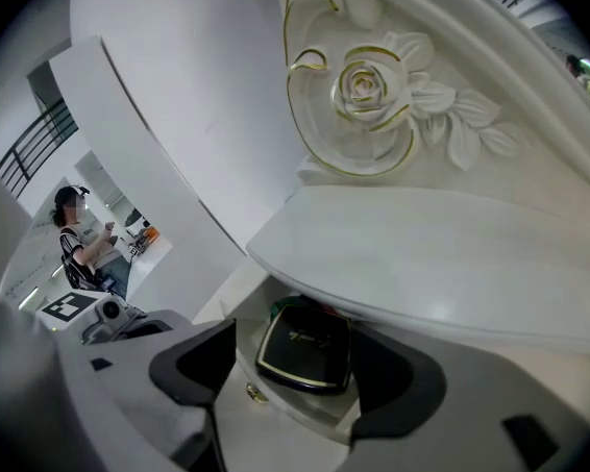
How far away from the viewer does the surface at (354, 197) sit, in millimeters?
Depth: 165mm.
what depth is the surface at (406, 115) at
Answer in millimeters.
I'd estimate 90mm.
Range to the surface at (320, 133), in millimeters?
Looks like 149mm.
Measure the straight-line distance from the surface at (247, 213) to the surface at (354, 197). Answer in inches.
My estimate is 15.8in.
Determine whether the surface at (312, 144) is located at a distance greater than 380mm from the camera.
no
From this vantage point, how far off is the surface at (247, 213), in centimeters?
50.0cm or so.
